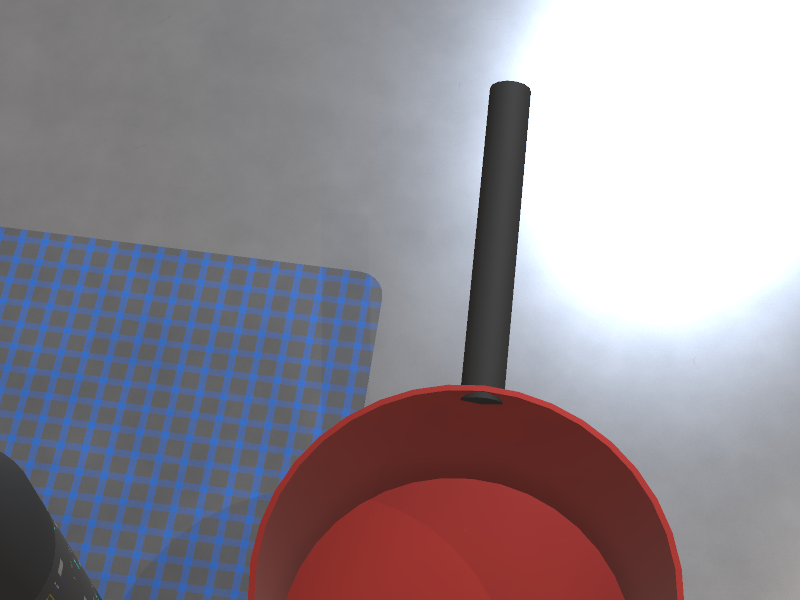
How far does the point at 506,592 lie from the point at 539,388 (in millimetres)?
125

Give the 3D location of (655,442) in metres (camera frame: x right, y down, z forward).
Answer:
(0.145, 0.081, 0.822)

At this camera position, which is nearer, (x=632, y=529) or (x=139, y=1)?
(x=632, y=529)

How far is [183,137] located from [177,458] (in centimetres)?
22.0

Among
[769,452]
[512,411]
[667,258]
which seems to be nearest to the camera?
[512,411]

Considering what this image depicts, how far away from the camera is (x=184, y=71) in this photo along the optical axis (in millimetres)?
944

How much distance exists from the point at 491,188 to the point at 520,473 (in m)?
0.157

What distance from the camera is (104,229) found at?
0.887 metres

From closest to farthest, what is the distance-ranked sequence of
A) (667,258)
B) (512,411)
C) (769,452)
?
1. (512,411)
2. (769,452)
3. (667,258)

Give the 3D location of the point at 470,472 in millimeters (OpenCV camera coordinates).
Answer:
(39, 95, 798)

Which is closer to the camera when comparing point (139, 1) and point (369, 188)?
point (369, 188)

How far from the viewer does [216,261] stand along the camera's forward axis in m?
0.875

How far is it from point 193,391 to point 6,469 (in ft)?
0.786

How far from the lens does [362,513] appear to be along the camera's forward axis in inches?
31.32

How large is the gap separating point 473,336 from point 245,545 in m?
0.182

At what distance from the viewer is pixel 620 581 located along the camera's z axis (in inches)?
30.38

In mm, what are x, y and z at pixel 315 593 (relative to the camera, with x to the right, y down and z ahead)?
(-45, 157, 774)

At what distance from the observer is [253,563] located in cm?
66.7

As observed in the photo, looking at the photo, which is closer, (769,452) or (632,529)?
(632,529)

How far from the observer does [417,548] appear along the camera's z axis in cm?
78.6

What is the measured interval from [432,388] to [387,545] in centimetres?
12.1

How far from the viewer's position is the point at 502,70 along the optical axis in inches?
37.21

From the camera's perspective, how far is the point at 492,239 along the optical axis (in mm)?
734
